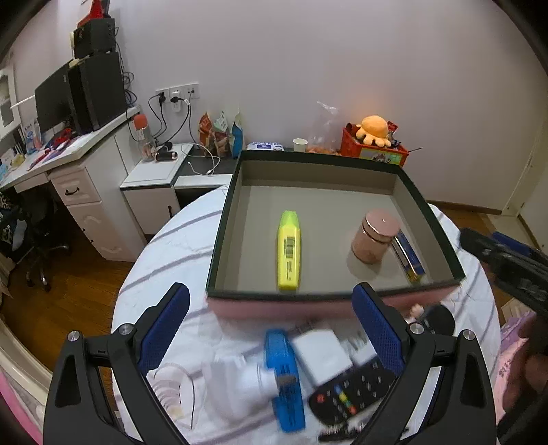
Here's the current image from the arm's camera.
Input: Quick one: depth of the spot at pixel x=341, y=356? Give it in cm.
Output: 15.5cm.
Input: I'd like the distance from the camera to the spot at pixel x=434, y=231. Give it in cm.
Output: 22.5cm.
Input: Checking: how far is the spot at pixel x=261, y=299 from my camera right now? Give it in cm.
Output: 16.4cm.
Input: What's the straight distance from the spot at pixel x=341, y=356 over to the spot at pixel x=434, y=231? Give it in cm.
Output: 20.8cm.
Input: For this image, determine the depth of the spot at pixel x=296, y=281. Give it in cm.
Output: 21.5cm.
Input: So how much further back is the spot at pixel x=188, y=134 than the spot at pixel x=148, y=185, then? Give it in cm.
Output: 22.0cm.
